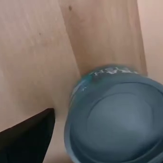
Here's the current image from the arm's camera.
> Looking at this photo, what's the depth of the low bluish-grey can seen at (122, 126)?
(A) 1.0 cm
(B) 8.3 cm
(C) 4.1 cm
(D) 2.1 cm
B
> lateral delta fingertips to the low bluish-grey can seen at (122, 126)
Right by 0.3 cm
